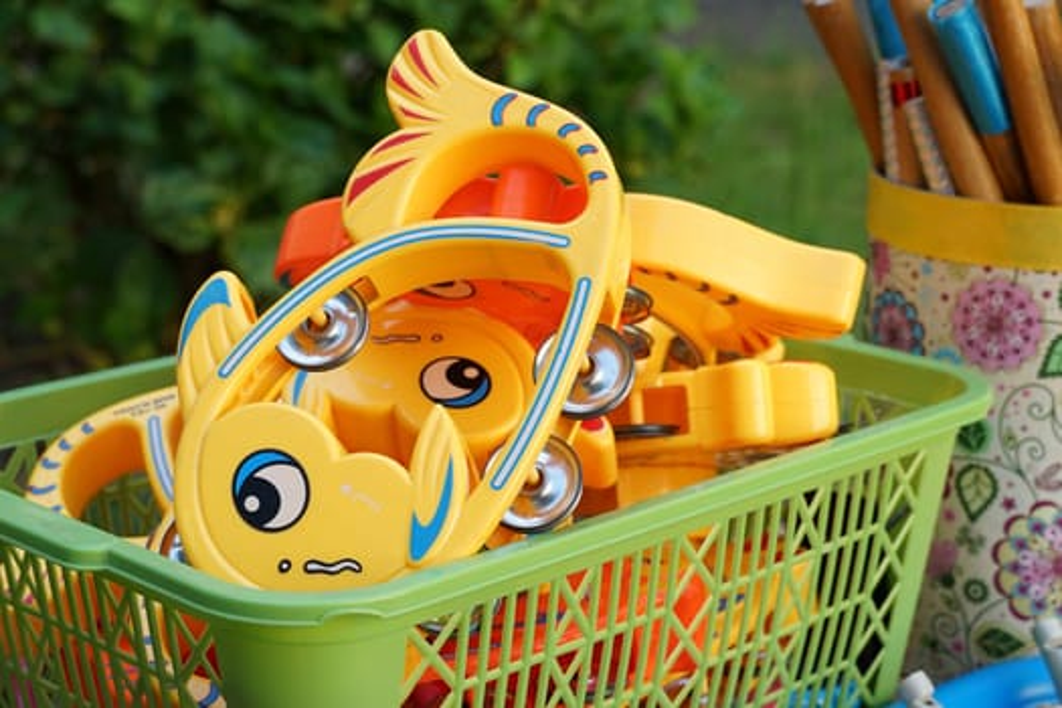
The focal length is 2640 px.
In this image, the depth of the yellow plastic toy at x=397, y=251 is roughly 42 in.
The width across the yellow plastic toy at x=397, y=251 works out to 6 in.
